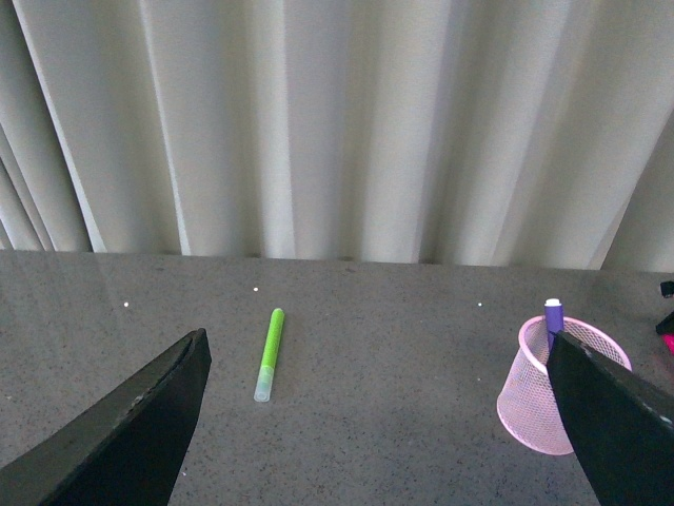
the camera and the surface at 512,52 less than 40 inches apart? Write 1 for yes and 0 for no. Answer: 1
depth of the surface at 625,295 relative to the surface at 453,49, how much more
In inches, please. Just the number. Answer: 4.4
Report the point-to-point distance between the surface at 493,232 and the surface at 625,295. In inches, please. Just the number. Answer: 8.4
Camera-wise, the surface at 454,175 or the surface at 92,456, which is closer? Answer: surface at 92,456
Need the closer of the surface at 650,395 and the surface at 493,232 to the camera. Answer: surface at 650,395
